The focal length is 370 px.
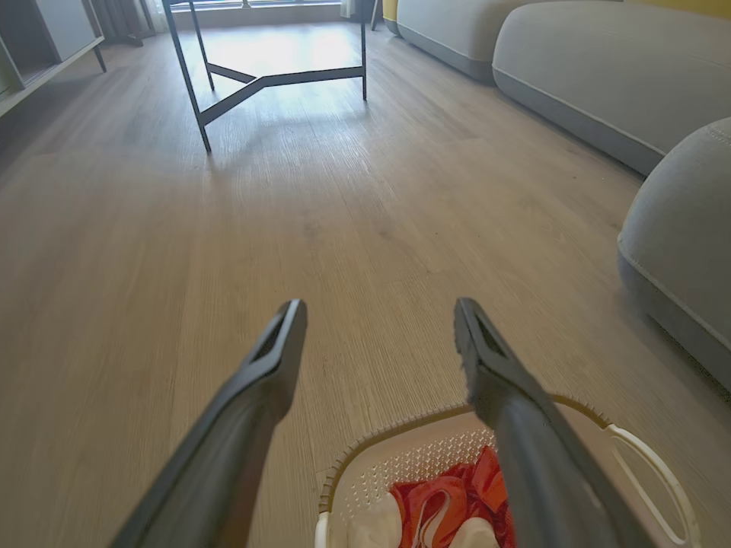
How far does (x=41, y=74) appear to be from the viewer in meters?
1.305

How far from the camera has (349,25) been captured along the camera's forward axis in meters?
2.744

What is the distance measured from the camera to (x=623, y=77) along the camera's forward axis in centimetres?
91.4

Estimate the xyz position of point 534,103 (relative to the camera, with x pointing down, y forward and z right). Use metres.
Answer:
(-0.619, 1.274, 0.608)

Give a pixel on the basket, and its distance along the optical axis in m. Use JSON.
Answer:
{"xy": [639, 449], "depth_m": 0.319}

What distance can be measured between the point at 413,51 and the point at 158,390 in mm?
2198

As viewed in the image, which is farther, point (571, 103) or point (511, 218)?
point (571, 103)

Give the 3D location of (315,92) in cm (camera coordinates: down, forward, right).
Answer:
(-79.4, 160.9, -21.9)

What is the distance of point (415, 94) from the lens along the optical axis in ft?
5.087

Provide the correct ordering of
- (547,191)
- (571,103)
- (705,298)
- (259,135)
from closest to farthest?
(705,298)
(547,191)
(571,103)
(259,135)

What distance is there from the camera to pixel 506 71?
1396 millimetres

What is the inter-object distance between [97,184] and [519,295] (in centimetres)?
115.6

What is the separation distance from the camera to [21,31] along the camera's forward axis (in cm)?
135.2

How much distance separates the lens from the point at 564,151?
3.694ft

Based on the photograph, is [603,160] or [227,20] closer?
[603,160]

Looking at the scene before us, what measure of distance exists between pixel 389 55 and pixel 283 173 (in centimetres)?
142.3

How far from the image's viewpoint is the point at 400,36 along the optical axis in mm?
2414

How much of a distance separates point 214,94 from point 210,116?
527 mm
